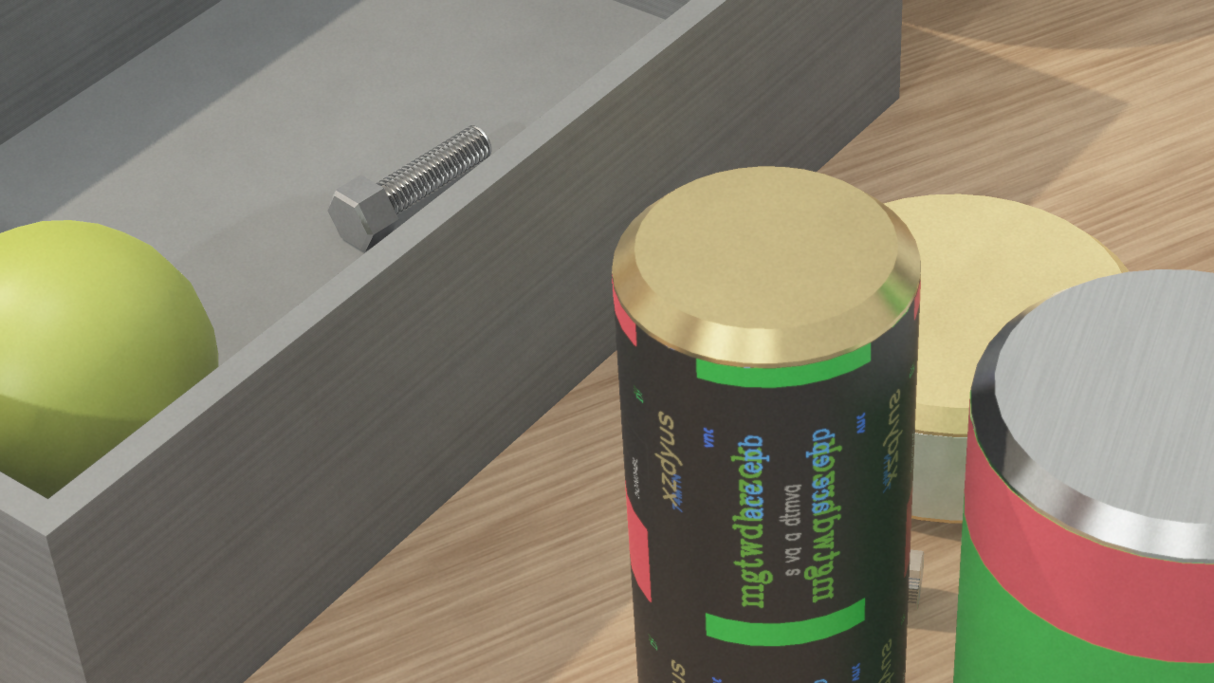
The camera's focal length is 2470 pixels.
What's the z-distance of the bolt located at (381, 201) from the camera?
Approx. 63.5 centimetres
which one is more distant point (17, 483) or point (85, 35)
Point (85, 35)
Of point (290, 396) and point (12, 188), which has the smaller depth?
Point (290, 396)
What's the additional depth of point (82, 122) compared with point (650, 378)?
Approx. 27.2 centimetres
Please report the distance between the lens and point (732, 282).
Approx. 41.5 centimetres
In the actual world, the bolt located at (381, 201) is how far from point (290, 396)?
Approx. 13.5 centimetres
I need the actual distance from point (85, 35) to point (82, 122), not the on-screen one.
Approx. 2.5 centimetres
